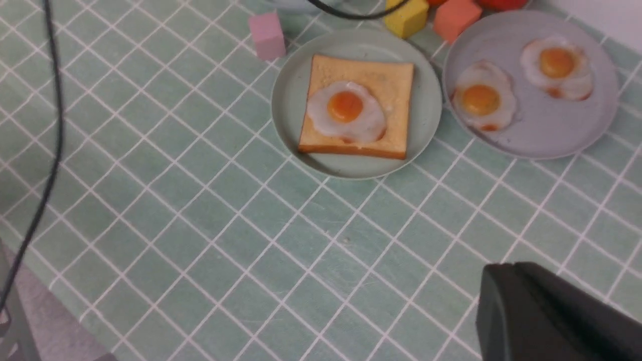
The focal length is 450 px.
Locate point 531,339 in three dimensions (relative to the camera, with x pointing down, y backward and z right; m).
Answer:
(0.028, -0.084, 0.037)

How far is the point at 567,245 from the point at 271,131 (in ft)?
1.09

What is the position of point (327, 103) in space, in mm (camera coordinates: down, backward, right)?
(-94, -499, -4)

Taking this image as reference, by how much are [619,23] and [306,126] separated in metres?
0.37

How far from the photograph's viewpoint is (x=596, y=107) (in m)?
0.50

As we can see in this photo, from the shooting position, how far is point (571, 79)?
1.672 feet

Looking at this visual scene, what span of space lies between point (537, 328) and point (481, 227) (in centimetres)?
39.7

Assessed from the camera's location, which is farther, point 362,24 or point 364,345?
point 362,24

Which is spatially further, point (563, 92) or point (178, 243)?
point (563, 92)

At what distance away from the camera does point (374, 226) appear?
18.55 inches

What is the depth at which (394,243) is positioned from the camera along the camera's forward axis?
1.523 feet

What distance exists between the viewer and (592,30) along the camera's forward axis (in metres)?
0.54

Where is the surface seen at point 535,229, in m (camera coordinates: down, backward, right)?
(0.041, -0.462, 0.208)

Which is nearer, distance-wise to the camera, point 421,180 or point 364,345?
point 364,345

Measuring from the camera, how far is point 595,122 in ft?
1.62

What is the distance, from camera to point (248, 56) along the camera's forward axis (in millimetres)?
554

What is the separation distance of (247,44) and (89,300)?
33.7 cm

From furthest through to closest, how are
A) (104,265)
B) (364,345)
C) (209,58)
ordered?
(209,58) → (104,265) → (364,345)

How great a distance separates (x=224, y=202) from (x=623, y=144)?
0.43 m

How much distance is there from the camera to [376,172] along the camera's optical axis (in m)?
0.49

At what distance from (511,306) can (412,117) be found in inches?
17.04

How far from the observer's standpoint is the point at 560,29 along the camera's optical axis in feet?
1.73

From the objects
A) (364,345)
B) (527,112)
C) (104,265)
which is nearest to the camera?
(364,345)
